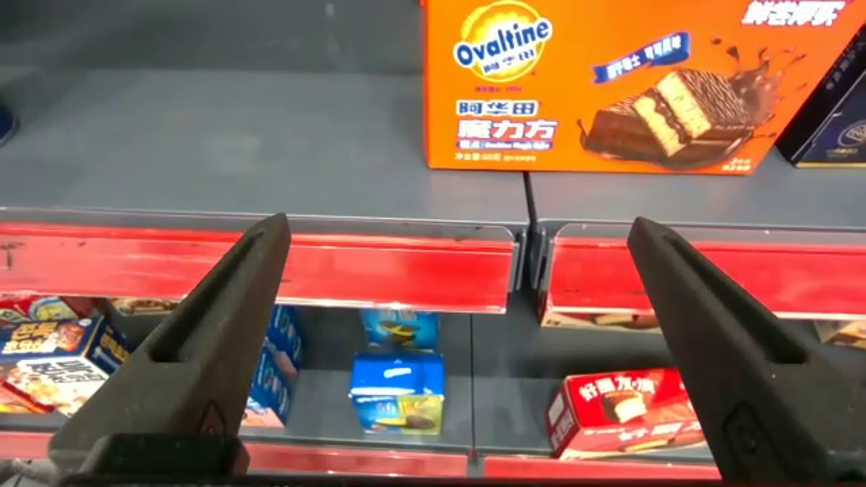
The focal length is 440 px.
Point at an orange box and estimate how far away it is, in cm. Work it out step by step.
Position in the image: (627, 85)
Endpoints: (425, 87), (813, 87)
Size in the image = 813 - 425 = 388 px
Physical size ~ 18.2 cm
Distance = focal length * physical size / size in the image = 440 * 18.2 / 388 = 20.6 cm
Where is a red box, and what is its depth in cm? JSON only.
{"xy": [620, 413], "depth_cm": 46.7}
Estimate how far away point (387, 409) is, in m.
0.496
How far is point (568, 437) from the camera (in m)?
0.495
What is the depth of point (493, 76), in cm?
20.8
